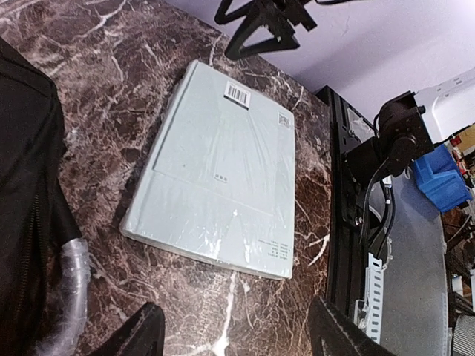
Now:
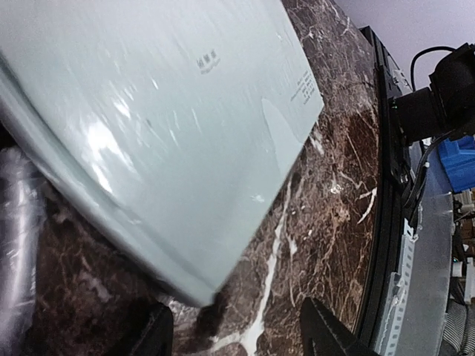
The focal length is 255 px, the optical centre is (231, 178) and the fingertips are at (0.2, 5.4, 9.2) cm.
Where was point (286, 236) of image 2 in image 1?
[240, 280]
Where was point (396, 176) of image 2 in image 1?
[350, 220]
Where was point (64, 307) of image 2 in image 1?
[101, 324]
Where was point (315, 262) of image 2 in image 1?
[267, 297]
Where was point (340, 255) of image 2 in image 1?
[292, 291]
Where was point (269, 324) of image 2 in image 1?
[233, 339]
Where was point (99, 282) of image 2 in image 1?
[120, 310]
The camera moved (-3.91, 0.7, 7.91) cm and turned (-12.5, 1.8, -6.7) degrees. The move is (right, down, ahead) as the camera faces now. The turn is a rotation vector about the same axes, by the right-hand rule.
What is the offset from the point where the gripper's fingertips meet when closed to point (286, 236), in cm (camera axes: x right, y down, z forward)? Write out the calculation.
Match in image 1: (240, 280)
Lens distortion: small
With the camera's turn undone = (240, 280) rotated by (12.5, -1.8, 6.7) degrees = (224, 220)
Parallax in x = 224 − 286 = -62 px
Pixels from centre = 224 − 231 = -7 px
Depth = (focal length × move right − pixels from centre × move ahead) / parallax = (255 × (-3.91) − (-7) × 7.91) / (-62) = (-997.05 − (-55.37)) / (-62) = -941.68 / (-62) = 15.2 cm
Right of the camera ≈ 3.4 cm
Down from the camera ≈ 3.6 cm
Offset = (right, down, depth) − fingertips = (3.4, 3.6, 15.2) − (0.2, 5.4, 9.2) = (3.2, -1.8, 6.0) cm
Between the fingers? no
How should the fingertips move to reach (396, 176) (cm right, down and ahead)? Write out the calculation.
Match in image 1: (350, 220)
Lens distortion: too large to triangulate
Estimated depth ≈ 24.4 cm
Right of the camera ≈ 18.5 cm
Down from the camera ≈ -0.3 cm
Offset = (right, down, depth) − fingertips = (18.5, -0.3, 24.4) − (0.2, 5.4, 9.2) = (18.3, -5.7, 15.2) cm
Between the fingers? no
